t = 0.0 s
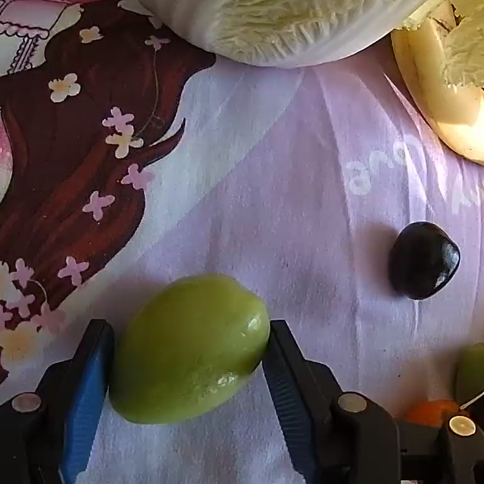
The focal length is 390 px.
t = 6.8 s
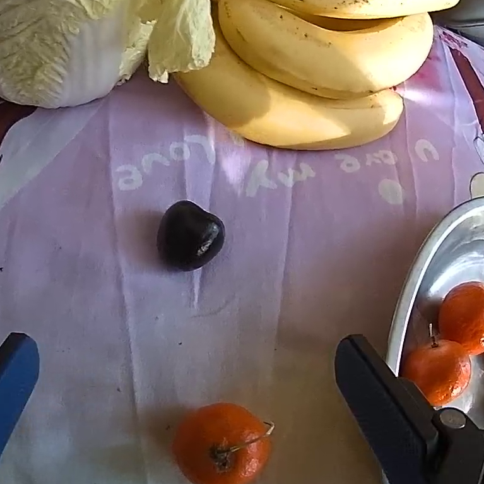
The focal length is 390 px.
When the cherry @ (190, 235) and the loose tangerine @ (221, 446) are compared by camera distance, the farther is the cherry.
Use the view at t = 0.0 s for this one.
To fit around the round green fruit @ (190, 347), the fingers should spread 38 mm.
